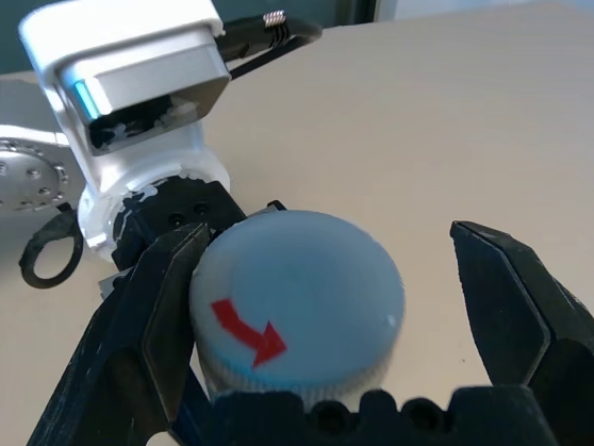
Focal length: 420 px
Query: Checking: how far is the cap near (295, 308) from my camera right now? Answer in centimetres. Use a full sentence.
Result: The cap near (295, 308) is at a depth of 9.9 cm.
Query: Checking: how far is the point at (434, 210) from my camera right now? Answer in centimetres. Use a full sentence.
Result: The point at (434, 210) is at a depth of 42.0 cm.
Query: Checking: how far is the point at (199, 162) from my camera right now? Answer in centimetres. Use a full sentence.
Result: The point at (199, 162) is at a depth of 17.6 cm.
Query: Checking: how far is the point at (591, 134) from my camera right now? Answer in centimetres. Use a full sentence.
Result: The point at (591, 134) is at a depth of 53.1 cm.
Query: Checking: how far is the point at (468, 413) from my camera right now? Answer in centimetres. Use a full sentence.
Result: The point at (468, 413) is at a depth of 5.9 cm.
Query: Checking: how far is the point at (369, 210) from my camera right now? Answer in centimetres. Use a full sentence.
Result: The point at (369, 210) is at a depth of 41.6 cm.
